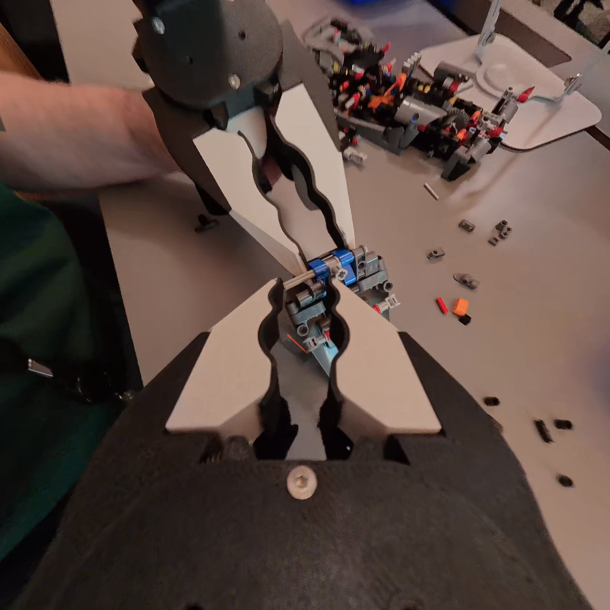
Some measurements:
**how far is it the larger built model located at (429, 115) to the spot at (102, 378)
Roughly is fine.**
39 cm

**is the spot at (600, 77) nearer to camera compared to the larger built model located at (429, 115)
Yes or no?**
no

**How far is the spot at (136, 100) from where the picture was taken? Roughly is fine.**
20 cm

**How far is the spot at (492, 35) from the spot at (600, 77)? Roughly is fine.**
18 cm

